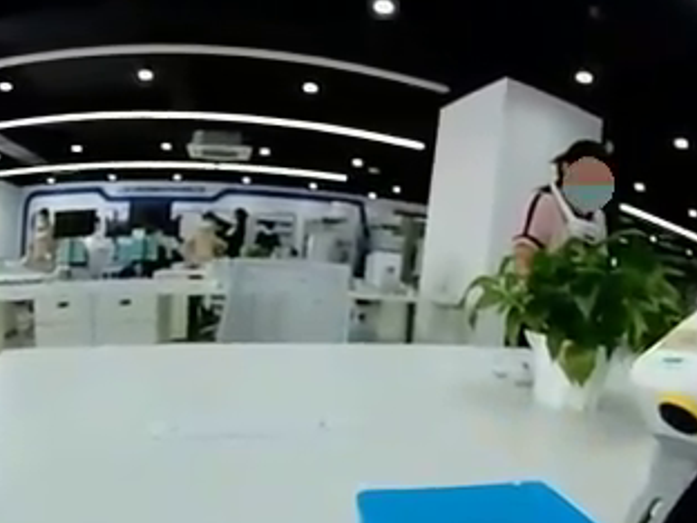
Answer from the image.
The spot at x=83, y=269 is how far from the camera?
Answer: 4.94 meters
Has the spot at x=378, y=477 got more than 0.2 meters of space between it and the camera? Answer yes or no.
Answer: yes
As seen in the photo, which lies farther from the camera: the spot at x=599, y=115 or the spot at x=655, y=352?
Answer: the spot at x=599, y=115
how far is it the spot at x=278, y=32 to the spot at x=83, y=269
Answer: 3.43 meters
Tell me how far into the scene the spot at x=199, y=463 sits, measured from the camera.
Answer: 0.47 meters
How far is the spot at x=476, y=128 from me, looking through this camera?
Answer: 3.45 meters
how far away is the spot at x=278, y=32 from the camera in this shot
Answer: 3.34 meters
